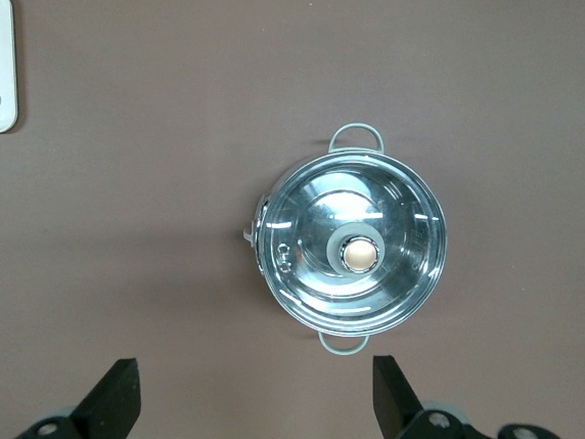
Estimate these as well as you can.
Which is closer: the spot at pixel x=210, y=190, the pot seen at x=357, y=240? I'd say the pot seen at x=357, y=240.
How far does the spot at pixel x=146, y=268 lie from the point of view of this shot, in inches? Around 25.3 in.
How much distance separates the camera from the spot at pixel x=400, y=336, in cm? The spot at pixel x=400, y=336 sits about 66.5 cm away.
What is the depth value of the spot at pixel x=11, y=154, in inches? I'd estimate 24.2 in.
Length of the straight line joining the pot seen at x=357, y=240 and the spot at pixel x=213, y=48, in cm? I'd say 37.7 cm.
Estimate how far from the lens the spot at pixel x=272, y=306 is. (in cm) 65.5 cm.
